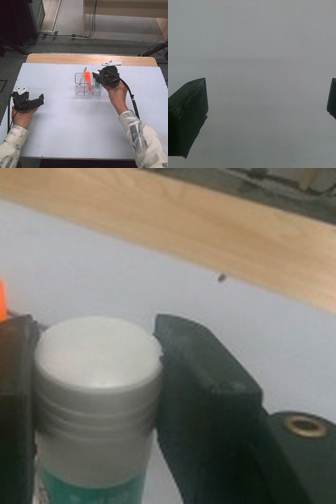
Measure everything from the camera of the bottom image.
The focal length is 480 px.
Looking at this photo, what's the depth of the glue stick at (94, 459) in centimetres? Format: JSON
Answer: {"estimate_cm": 9.0}
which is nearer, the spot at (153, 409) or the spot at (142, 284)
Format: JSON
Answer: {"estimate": "spot at (153, 409)"}
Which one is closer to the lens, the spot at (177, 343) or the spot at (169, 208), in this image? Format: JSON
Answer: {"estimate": "spot at (177, 343)"}
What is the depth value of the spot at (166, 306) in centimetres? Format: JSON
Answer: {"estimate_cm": 27.2}
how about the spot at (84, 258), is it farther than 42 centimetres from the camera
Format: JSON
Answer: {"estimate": false}
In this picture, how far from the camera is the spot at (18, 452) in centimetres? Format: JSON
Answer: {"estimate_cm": 7.3}
